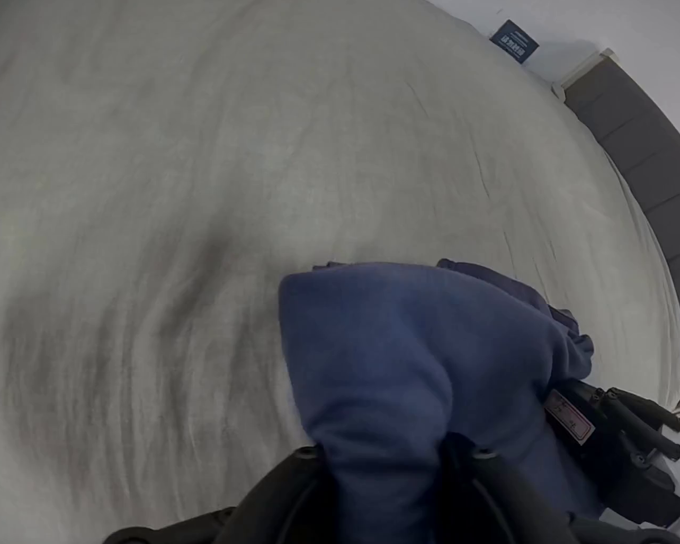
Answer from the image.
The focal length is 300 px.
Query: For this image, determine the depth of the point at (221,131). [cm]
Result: 14.9 centimeters, roughly.
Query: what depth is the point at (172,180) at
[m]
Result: 0.128 meters.
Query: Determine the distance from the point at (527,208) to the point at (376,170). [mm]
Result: Straight line: 182 millimeters.
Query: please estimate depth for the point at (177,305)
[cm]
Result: About 10.8 centimeters from the camera.
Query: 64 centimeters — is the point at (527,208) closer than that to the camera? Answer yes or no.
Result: yes
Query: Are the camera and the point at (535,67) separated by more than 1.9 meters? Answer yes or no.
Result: no
